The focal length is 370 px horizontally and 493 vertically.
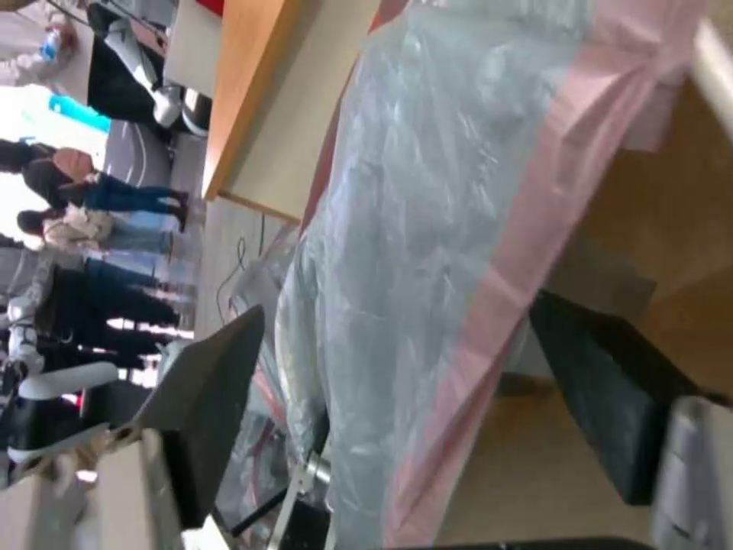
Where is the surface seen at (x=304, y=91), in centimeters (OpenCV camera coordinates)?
(-6.2, -13.5, 36.2)

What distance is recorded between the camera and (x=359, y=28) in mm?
323

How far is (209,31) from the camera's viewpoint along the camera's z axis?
0.965m

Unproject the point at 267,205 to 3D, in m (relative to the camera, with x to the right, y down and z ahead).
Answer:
(-0.135, -0.070, 0.502)

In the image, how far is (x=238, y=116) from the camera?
0.367 meters

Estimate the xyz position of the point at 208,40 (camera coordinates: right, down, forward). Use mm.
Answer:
(-419, -464, 976)

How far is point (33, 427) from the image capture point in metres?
1.389

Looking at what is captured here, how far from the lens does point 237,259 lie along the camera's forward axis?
1875mm

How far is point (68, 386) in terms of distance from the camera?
150.1 cm

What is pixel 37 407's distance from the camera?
1399 mm

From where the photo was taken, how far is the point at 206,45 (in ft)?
3.222

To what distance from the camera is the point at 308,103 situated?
0.375 meters

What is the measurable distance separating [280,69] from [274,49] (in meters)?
0.024
